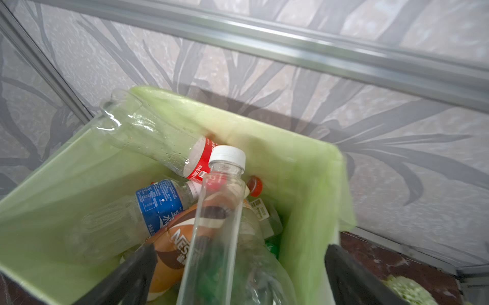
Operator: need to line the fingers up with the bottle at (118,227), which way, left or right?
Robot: Left
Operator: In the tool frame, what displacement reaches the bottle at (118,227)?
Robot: Left by 140 mm, then down by 77 mm, then forward by 86 mm
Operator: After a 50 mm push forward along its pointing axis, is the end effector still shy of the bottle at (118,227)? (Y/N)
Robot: Y
